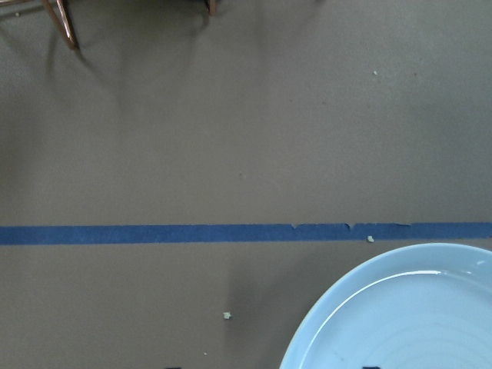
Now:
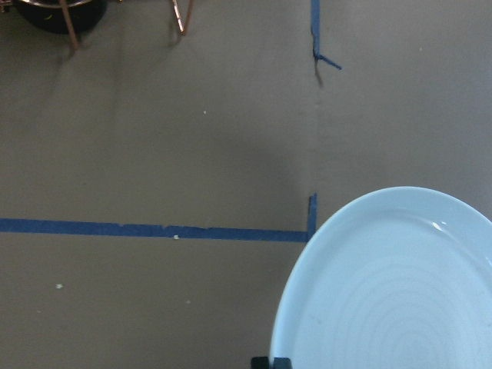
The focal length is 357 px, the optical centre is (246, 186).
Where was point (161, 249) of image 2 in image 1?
[354, 257]
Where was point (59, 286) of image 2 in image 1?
[227, 315]
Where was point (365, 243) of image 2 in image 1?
out of view
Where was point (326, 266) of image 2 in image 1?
out of view
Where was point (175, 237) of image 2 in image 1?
[369, 238]
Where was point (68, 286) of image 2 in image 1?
[239, 315]
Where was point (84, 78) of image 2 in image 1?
[224, 48]
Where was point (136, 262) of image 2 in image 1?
[323, 277]
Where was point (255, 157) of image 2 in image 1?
[453, 123]
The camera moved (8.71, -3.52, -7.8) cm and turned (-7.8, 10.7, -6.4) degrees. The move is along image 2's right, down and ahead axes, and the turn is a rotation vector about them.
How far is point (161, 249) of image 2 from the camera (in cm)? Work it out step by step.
Match in image 1: (354, 257)
Lens distortion: small
With the camera's turn undone = (354, 257) rotated by (7.8, -10.7, 6.4) degrees = (278, 213)
Disparity in x = 278 - 161 = 117 px
Pixels from centre = 278 - 246 = 32 px
Depth = (focal length × move right - pixels from centre × move ahead) / disparity = (357 × 8.71 - 32 × (-7.8)) / 117 = (3109.47 - (-249.6)) / 117 = 3359.07 / 117 = 28.7 cm
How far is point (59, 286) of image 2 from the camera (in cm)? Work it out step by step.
Match in image 1: (227, 315)
Lens distortion: small
With the camera's turn undone = (227, 315) rotated by (7.8, -10.7, 6.4) degrees = (149, 259)
Disparity in x = 149 - 59 = 90 px
Pixels from centre = 149 - 246 = -97 px
Depth = (focal length × move right - pixels from centre × move ahead) / disparity = (357 × 8.71 - (-97) × (-7.8)) / 90 = (3109.47 - 756.6) / 90 = 2352.87 / 90 = 26.1 cm
